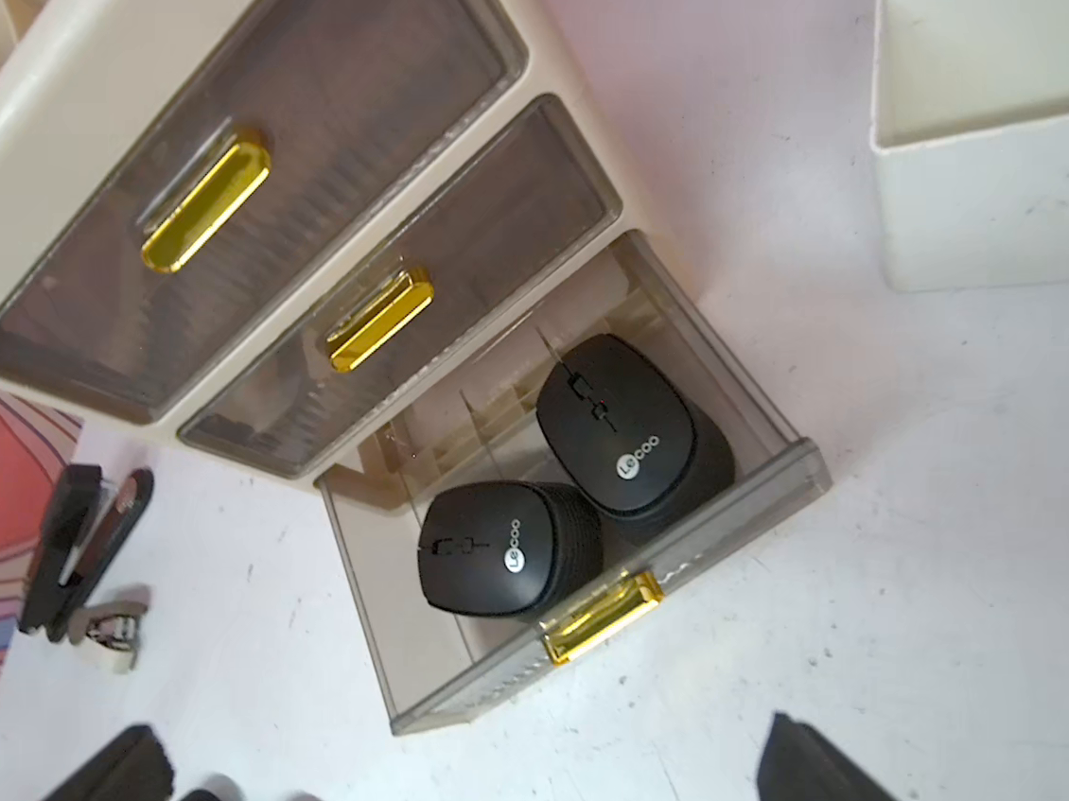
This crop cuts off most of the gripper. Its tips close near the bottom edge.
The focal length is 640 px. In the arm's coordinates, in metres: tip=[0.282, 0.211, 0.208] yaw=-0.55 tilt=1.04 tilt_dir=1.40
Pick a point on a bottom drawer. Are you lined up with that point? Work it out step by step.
Bottom drawer: pixel (417, 460)
Where the gripper would land, going straight down: (748, 750)
Offset right in the image: about -0.156 m
Offset up in the image: about 0.139 m
Image right, in the arm's axes = (cos(yaw), sin(yaw)) = (cos(-0.55), sin(-0.55)) = (0.853, -0.523)
Image up, in the arm's axes = (-sin(yaw), cos(yaw)) = (0.523, 0.853)
Move = offset right * image right + offset up * image up = -0.156 * (0.853, -0.523) + 0.139 * (0.523, 0.853) = (-0.060, 0.200) m
Goal = tip + move = (0.282, 0.211) + (-0.060, 0.200) = (0.222, 0.411) m
Length of the move = sqrt((-0.060)^2 + 0.200^2) = 0.209 m
Lined up (within 0.02 m)? 0.209 >= 0.02, so no
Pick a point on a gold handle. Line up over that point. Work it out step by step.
Gold handle: pixel (234, 176)
Where the gripper would land, going straight down: (748, 750)
Offset right in the image: about -0.078 m
Offset up in the image: about 0.141 m
Image right, in the arm's axes = (cos(yaw), sin(yaw)) = (cos(-0.55), sin(-0.55)) = (0.853, -0.523)
Image up, in the arm's axes = (-sin(yaw), cos(yaw)) = (0.523, 0.853)
Move = offset right * image right + offset up * image up = -0.078 * (0.853, -0.523) + 0.141 * (0.523, 0.853) = (0.007, 0.161) m
Goal = tip + move = (0.282, 0.211) + (0.007, 0.161) = (0.289, 0.372) m
Length of the move = sqrt(0.007^2 + 0.161^2) = 0.161 m
Lined up before moving (within 0.02 m)? 0.161 >= 0.02, so no
